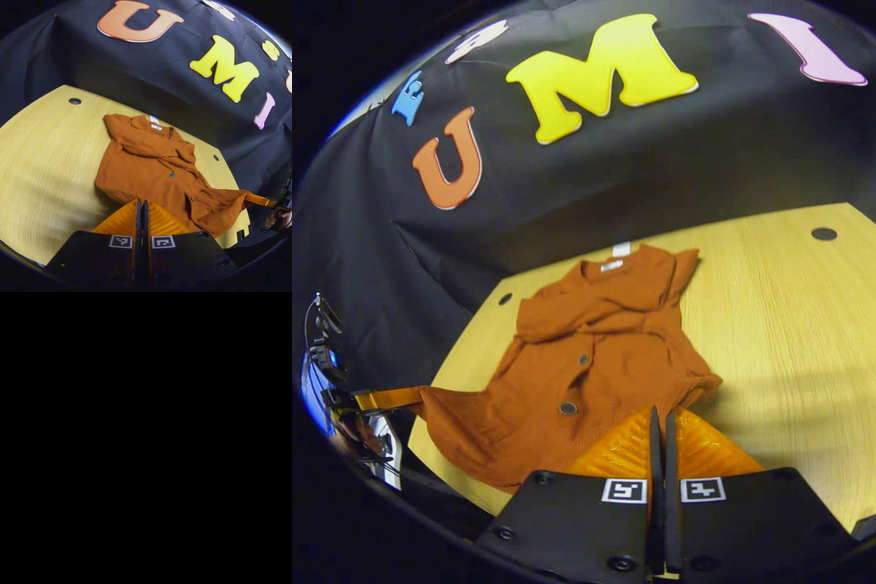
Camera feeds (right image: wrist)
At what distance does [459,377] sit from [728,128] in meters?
0.853

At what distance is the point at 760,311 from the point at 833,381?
0.528ft

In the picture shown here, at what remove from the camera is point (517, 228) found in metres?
0.701

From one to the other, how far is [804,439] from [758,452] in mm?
51

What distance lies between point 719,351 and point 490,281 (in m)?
0.851

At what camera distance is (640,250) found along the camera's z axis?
1.872 feet

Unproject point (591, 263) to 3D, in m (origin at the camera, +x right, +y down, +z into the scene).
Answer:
(0.018, -0.081, 0.645)

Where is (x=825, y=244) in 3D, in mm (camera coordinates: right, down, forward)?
(431, -109, 315)

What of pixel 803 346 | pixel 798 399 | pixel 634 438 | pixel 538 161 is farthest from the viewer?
pixel 538 161

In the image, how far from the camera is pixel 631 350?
36.9 centimetres

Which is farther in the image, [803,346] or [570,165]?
[570,165]

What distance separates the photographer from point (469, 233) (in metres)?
0.752

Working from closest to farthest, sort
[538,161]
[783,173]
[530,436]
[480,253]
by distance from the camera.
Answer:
[530,436] → [783,173] → [538,161] → [480,253]

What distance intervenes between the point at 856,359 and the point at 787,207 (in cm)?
44.8

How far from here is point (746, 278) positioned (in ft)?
1.215

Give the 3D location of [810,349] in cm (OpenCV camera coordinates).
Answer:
(26.3, 8.1, 21.4)

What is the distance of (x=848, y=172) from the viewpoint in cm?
28.1

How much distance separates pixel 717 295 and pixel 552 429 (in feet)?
1.129

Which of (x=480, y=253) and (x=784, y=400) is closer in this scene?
(x=784, y=400)

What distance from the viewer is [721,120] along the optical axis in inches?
13.04

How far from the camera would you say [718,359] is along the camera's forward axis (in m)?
0.286

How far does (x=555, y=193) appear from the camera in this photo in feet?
1.895

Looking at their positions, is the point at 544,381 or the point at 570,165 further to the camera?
the point at 570,165
